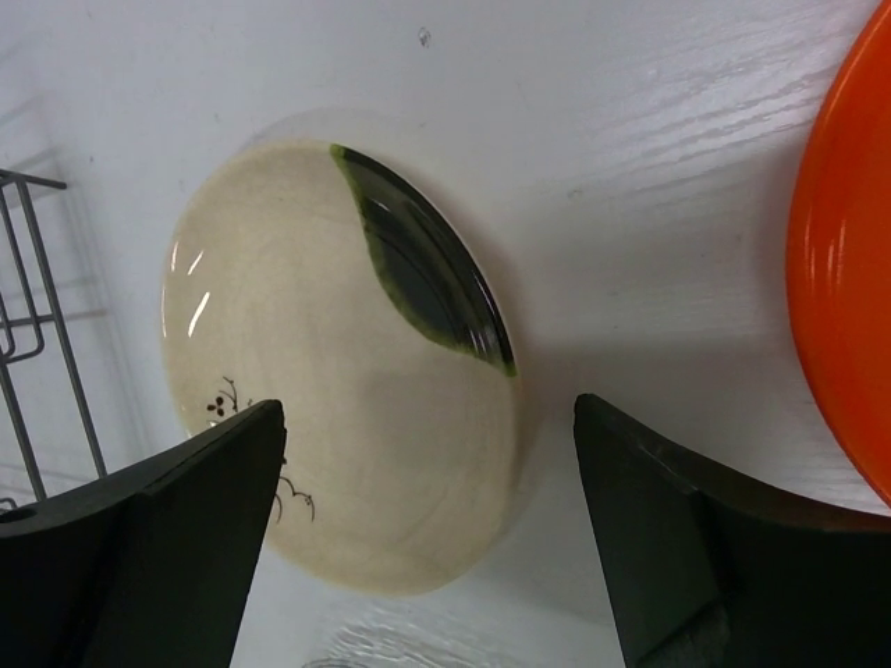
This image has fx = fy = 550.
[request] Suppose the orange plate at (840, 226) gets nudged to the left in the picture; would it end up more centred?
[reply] yes
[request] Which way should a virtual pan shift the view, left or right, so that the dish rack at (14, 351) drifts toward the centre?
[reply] left
